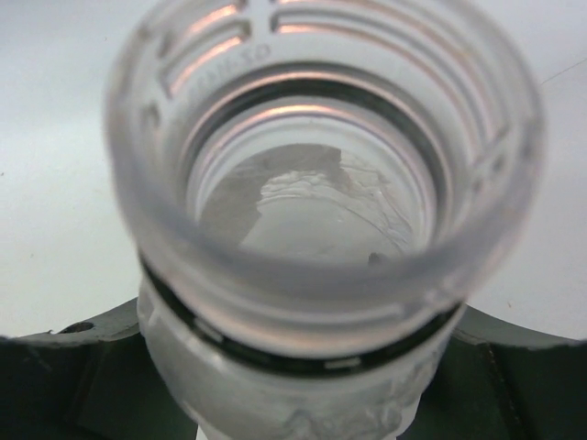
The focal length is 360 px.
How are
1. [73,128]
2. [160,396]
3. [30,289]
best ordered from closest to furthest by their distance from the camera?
1. [160,396]
2. [30,289]
3. [73,128]

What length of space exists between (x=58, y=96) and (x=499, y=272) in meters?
0.269

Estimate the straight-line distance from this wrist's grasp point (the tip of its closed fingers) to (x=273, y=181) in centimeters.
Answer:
7.2

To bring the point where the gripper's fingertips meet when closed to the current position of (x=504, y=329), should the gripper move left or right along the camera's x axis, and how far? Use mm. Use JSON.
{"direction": "right", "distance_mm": 45}

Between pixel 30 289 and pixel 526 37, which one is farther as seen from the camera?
pixel 526 37

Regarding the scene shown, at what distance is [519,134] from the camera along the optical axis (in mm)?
236

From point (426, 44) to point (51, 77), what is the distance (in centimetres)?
25.1

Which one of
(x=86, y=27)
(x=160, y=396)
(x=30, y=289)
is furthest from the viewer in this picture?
(x=86, y=27)

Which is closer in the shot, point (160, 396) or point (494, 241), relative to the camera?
point (160, 396)

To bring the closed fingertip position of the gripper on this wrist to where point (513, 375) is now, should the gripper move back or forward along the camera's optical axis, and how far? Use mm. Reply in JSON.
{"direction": "back", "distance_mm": 98}

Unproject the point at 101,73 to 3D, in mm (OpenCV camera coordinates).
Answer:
(-124, -94, 223)

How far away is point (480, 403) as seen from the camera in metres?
0.063

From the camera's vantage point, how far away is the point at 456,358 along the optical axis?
0.069 metres

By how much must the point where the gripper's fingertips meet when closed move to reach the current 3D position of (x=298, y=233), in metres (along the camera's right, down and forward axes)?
(0.002, -0.011, 0.051)

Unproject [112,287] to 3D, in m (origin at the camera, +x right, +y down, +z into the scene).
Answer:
(-0.088, 0.031, 0.169)

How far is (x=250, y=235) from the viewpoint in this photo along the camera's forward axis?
0.666 feet

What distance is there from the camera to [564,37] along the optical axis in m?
0.257

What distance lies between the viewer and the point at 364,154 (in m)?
0.209

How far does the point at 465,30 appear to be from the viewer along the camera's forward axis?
263mm

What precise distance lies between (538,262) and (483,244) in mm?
37

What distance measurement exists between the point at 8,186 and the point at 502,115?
304 millimetres

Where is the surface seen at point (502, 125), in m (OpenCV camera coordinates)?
(0.139, -0.066, 0.242)

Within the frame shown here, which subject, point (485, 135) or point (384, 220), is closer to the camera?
point (384, 220)

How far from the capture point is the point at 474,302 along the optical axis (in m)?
0.172

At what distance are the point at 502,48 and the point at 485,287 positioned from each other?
0.601 ft

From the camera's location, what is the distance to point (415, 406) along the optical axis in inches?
3.65

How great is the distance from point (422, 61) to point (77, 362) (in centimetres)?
26.4
